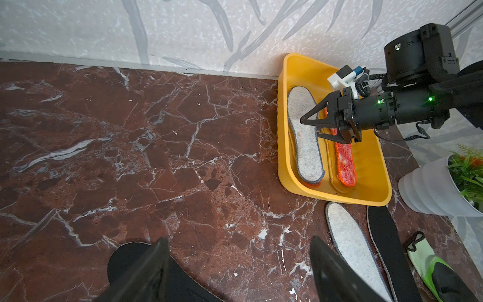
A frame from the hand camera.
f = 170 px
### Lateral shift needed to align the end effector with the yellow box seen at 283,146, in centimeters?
About 8.5 cm right, I think.

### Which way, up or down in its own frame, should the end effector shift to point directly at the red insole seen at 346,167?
To aim directly at the red insole seen at 346,167, the end effector must shift, in its own frame, down.

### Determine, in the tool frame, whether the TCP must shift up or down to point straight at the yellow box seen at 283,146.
To aim directly at the yellow box seen at 283,146, the end effector must shift, in its own frame, down.

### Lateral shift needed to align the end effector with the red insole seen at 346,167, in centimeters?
About 25.8 cm right, I think.

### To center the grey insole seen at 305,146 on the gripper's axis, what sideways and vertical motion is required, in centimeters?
Move the gripper 14.8 cm right and 8.0 cm down.

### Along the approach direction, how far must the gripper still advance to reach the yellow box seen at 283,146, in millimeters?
Around 242 mm to go.

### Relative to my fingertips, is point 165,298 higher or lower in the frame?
Point 165,298 is lower in the frame.

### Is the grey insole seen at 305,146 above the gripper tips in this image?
Yes.

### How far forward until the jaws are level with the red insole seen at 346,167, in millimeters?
Close to 287 mm.

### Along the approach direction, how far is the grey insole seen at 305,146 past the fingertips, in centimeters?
28.7 cm in the pointing direction.

